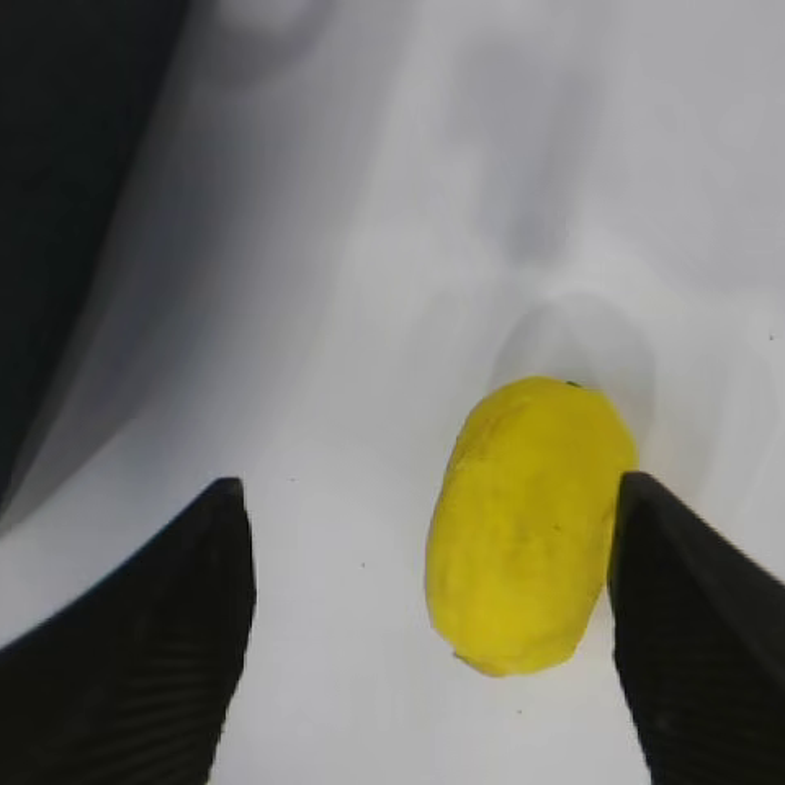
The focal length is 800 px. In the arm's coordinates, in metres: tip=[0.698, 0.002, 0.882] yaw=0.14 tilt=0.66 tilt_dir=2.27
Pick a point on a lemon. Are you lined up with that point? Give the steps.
Lemon: at (529, 524)
Going straight down, the gripper lands at: (518, 508)
Gap right in the image ≈ 0.003 m
Gap up in the image ≈ -0.003 m
Image right, in the arm's axes = (cos(yaw), sin(yaw)) = (cos(0.14), sin(0.14)) = (0.990, 0.140)
Image up, in the arm's axes = (-sin(yaw), cos(yaw)) = (-0.140, 0.990)
Move = gap right × image right + gap up × image up = 0.003 × (0.990, 0.140) + (-0.003) × (-0.140, 0.990) = (0.003, -0.003) m
Goal = tip + move = (0.698, 0.002) + (0.003, -0.003) = (0.701, -0.001) m
Distance to move = √(0.003² + (-0.003)²) = 0.004 m
Lined up (within 0.02 m)? 0.004 < 0.02, so yes
